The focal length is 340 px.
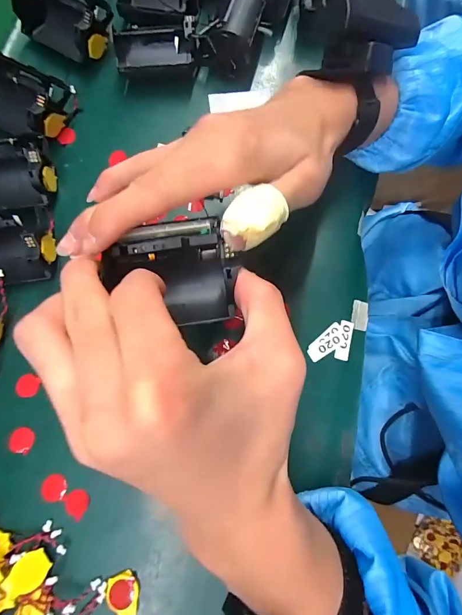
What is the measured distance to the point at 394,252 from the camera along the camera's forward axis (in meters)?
0.43

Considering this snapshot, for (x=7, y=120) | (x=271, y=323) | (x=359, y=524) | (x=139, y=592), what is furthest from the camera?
(x=7, y=120)

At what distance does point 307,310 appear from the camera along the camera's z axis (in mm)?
265

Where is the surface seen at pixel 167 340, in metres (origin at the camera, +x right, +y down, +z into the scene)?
(-0.021, 0.010, 0.116)

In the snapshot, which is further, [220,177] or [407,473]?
[407,473]

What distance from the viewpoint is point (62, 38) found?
12.03 inches

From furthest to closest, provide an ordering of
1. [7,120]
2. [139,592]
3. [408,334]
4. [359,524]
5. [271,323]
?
1. [408,334]
2. [7,120]
3. [139,592]
4. [359,524]
5. [271,323]

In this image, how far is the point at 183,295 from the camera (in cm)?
18.8

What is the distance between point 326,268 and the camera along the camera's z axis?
26.8 cm

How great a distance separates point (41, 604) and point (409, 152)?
394mm

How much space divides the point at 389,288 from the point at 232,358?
35.1 cm

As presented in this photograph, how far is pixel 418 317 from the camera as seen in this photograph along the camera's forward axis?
38.9cm

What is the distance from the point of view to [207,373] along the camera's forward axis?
0.395ft

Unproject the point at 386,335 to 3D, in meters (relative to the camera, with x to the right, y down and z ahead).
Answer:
(0.189, 0.032, 0.408)

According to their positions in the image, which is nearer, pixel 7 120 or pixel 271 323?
pixel 271 323

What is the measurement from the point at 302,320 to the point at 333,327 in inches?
0.98

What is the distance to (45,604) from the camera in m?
0.23

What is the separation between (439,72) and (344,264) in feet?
0.50

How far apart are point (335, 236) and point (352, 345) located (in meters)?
0.09

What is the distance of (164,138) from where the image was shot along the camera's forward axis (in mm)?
300

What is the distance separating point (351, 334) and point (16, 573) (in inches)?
10.49

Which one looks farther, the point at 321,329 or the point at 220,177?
the point at 321,329

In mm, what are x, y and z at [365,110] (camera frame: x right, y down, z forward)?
(91, -133, 217)
